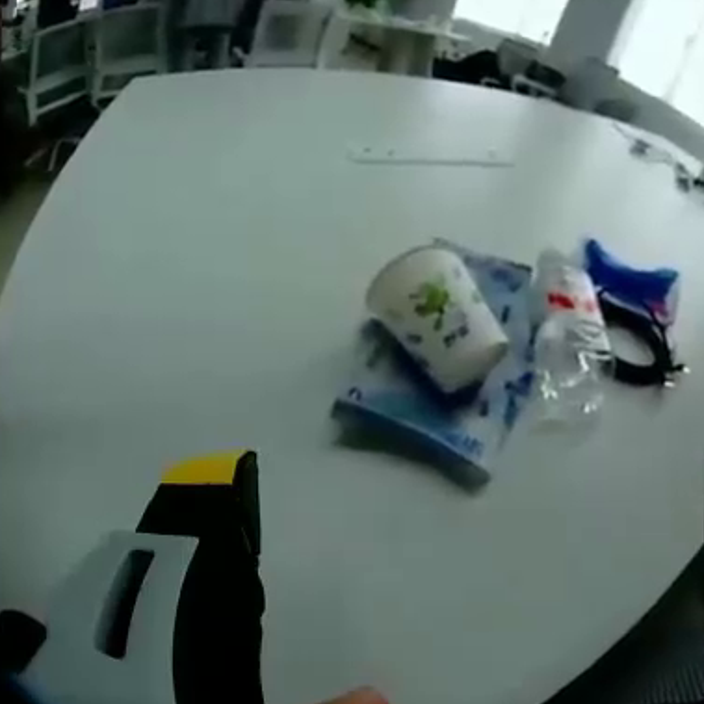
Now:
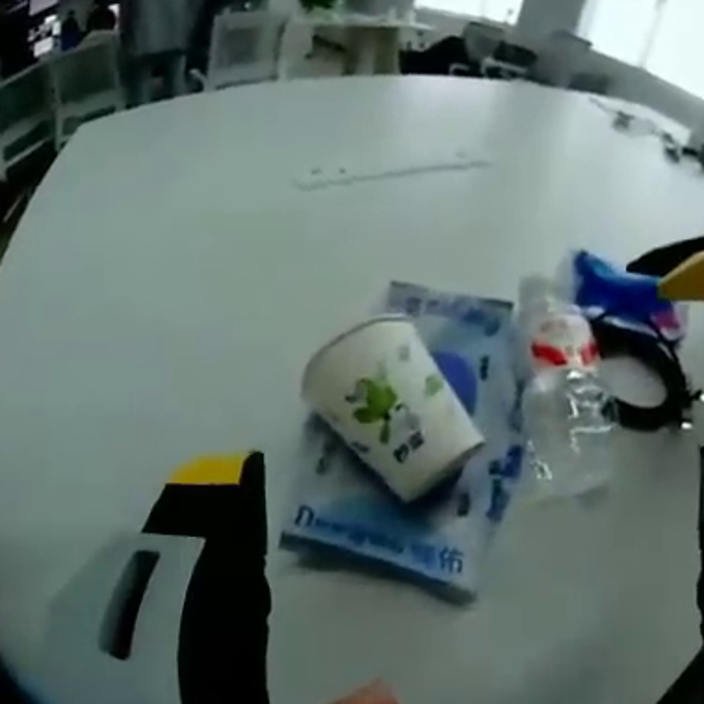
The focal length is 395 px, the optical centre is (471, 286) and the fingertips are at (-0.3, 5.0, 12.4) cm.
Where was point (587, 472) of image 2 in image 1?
[587, 400]
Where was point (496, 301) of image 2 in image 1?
[519, 265]
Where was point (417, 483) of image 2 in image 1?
[456, 371]
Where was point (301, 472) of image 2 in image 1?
[354, 365]
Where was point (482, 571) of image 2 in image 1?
[497, 461]
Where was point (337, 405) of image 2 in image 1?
[399, 304]
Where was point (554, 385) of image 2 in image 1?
[563, 332]
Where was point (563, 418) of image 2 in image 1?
[569, 361]
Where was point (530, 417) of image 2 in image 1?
[541, 353]
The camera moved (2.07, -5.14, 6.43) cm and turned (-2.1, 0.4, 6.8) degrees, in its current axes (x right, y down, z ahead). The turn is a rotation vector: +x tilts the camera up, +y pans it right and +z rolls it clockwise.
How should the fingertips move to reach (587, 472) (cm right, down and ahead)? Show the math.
Same point in image 1: (587, 400)
Lens distortion: too large to triangulate
Depth by eye ≈ 21.7 cm
Right of the camera ≈ 7.2 cm
Down from the camera ≈ 11.5 cm
Offset = (right, down, depth) − fingertips = (7.2, 11.5, 21.7) − (-0.3, 5.0, 12.4) = (7.5, 6.5, 9.3) cm
Between the fingers? no
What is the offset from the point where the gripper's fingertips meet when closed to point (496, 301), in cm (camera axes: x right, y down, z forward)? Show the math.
Same point in image 1: (519, 265)
Lens distortion: small
With the camera's turn undone = (519, 265) rotated by (2.1, -0.4, -6.8) degrees = (513, 245)
Shift in y = 245 − 301 = -56 px
Pixels from centre = 245 − 286 = -41 px
Depth = (focal length × move down − pixels from centre × move ahead) / shift = (395 × (-5.14) − (-41) × 6.43) / (-56) = (-2030.3 − (-263.63)) / (-56) = -1766.67 / (-56) = 31.5 cm
Right of the camera = (x − centre x) × depth / focal length = (496 − 471) × 31.5 / 395 = 2.0 cm
Down from the camera = (y − centre y) × depth / focal length = (301 − 286) × 31.5 / 395 = 1.2 cm
Offset = (right, down, depth) − fingertips = (2.0, 1.2, 31.5) − (-0.3, 5.0, 12.4) = (2.3, -3.8, 19.1) cm
Between the fingers? no
